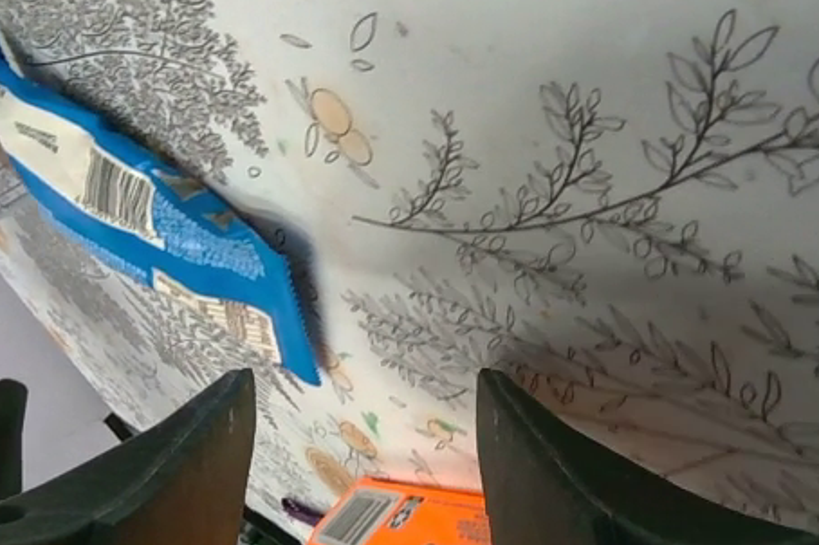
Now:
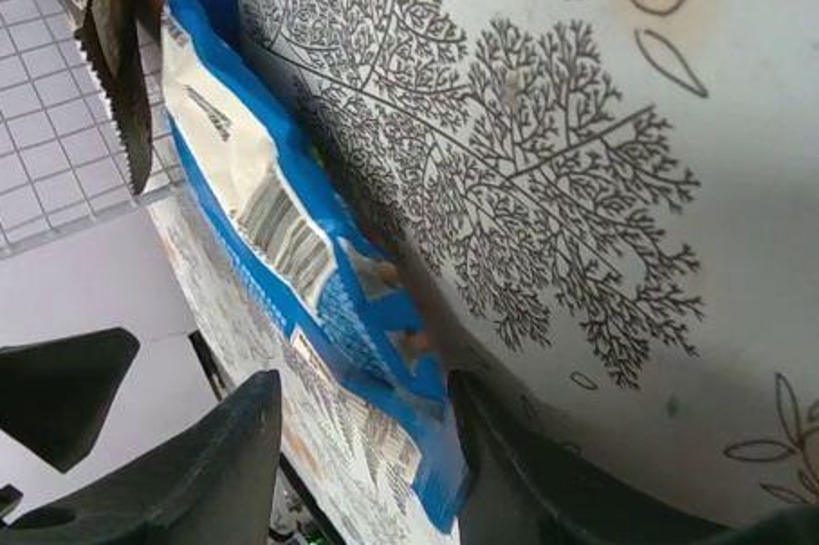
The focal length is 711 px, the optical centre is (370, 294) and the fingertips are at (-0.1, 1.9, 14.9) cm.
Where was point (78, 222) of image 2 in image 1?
out of view
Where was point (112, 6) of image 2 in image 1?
out of view
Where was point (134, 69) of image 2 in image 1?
out of view
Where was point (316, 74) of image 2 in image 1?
[61, 62]
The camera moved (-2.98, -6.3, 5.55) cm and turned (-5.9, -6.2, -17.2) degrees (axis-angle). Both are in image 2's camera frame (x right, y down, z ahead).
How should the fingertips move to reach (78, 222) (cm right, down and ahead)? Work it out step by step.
In image 1: out of view, so can't triangulate
Estimated depth ≈ 21.4 cm
Right of the camera = (x - centre x) × depth / focal length = (78 - 370) × 21.4 / 711 = -8.8 cm
Down from the camera = (y - centre y) × depth / focal length = (222 - 294) × 21.4 / 711 = -2.2 cm
From the fingertips = (right, down, depth) - fingertips = (-8.8, -2.2, 21.4) - (-0.1, 1.9, 14.9) = (-8.7, -4.1, 6.5) cm
Between the fingers? no
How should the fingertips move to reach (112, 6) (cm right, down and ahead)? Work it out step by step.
In image 1: out of view, so can't triangulate
Estimated depth ≈ 17.8 cm
Right of the camera = (x - centre x) × depth / focal length = (112 - 370) × 17.8 / 711 = -6.5 cm
Down from the camera = (y - centre y) × depth / focal length = (6 - 294) × 17.8 / 711 = -7.2 cm
From the fingertips = (right, down, depth) - fingertips = (-6.5, -7.2, 17.8) - (-0.1, 1.9, 14.9) = (-6.4, -9.1, 2.9) cm
Between the fingers? no
